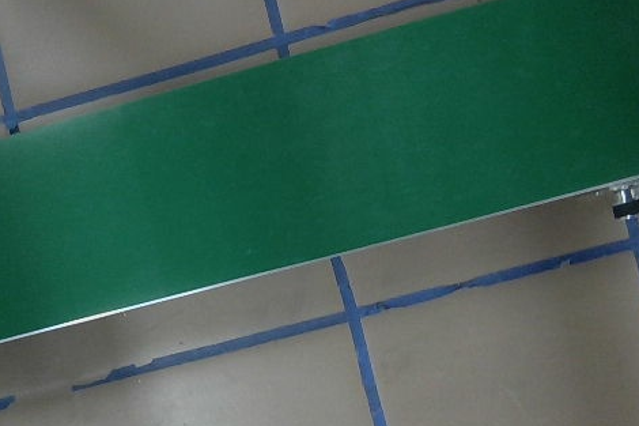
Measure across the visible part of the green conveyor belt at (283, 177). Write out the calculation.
Real size ≈ 14.5 cm
Edge pixels: (255, 68), (306, 261)
Apparent size = √((306 − 255)² + (261 − 68)²) = 200 px
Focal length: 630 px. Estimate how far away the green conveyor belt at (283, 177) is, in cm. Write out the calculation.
Distance = focal length × real size ÷ apparent size = 630 × 14.5 ÷ 200 = 45.7 cm
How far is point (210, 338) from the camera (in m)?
0.539
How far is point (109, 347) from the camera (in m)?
0.545
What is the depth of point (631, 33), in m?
0.442
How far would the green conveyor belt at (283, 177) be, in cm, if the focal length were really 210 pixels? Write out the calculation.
Distance = focal length × real size ÷ apparent size = 210 × 14.5 ÷ 200 = 15.2 cm
